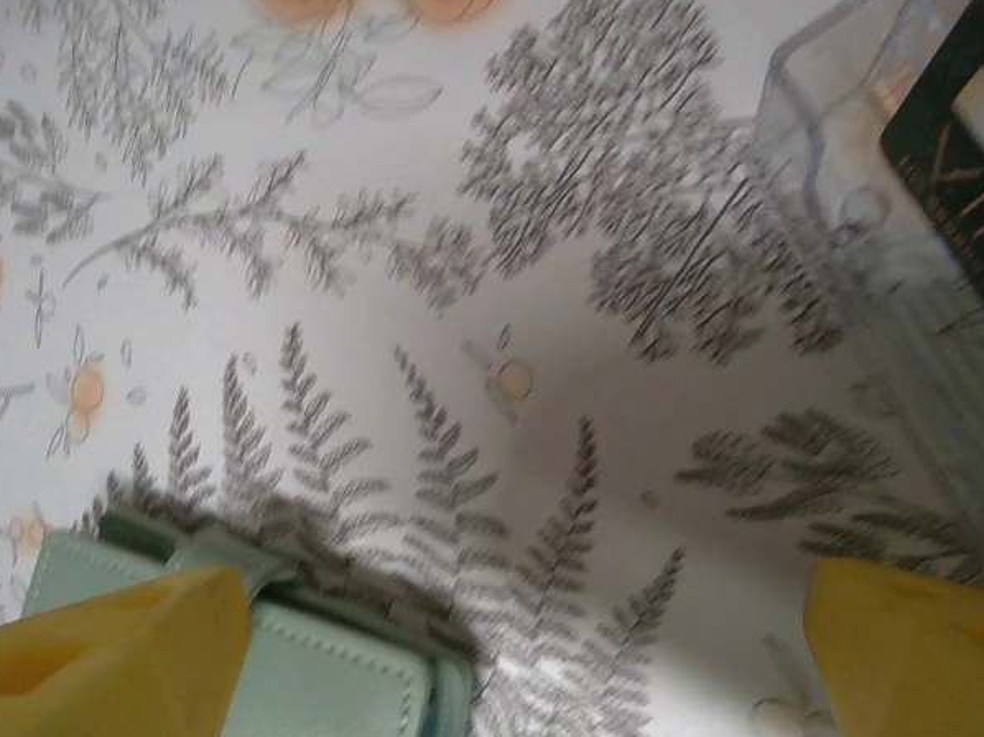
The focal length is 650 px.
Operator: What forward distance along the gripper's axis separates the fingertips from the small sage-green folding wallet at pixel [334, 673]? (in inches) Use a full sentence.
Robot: Only counting the approach direction, the small sage-green folding wallet at pixel [334, 673] is forward of the fingertip plane by 0.5 inches.
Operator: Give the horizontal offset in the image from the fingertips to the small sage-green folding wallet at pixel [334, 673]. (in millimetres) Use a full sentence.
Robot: For the fingers to line up with the small sage-green folding wallet at pixel [334, 673], the hand should shift 35 millimetres left.
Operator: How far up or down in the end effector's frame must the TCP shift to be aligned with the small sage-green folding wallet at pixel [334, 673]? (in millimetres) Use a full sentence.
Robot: The TCP, moving up or down in the end effector's frame to center on the small sage-green folding wallet at pixel [334, 673], needs to go 33 millimetres down.
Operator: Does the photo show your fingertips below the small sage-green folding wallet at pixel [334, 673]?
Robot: No.
